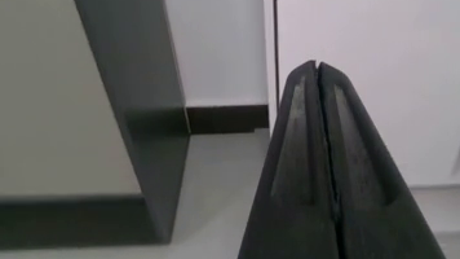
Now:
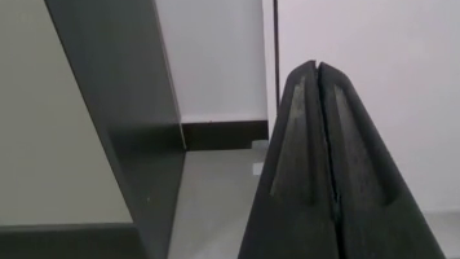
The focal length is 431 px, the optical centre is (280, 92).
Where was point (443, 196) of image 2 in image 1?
[431, 171]
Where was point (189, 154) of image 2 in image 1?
[193, 138]
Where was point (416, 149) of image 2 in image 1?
[406, 122]
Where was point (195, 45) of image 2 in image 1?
[200, 32]
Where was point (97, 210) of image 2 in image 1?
[109, 180]
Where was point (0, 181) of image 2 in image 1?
[20, 151]
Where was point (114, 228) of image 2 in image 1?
[124, 199]
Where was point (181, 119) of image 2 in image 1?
[186, 103]
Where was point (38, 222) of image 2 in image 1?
[53, 191]
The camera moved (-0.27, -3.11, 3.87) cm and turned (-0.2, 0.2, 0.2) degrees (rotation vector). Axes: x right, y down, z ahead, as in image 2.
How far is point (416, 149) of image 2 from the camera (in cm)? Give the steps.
Match in image 1: (406, 122)
Lens distortion: small
Corrected for the turn = (406, 122) rotated by (0.2, -0.2, -0.2) degrees = (404, 120)
Disparity in y = 120 - 149 = -29 px
Pixels from centre = 120 - 92 = 28 px
Depth = (focal length × move down - pixels from centre × move ahead) / disparity = (431 × (-3.11) - 28 × 3.87) / (-29) = (-1340.41 - 108.36) / (-29) = -1448.77 / (-29) = 50.0 cm
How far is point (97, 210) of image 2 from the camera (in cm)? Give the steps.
Match in image 1: (109, 180)
Lens distortion: small
Corrected for the turn = (109, 180) rotated by (0.2, -0.2, -0.2) degrees = (108, 179)
Disparity in y = 179 - 210 = -31 px
Pixels from centre = 179 - 92 = 87 px
Depth = (focal length × move down - pixels from centre × move ahead) / disparity = (431 × (-3.11) - 87 × 3.87) / (-31) = (-1340.41 - 336.69) / (-31) = -1677.1 / (-31) = 54.1 cm
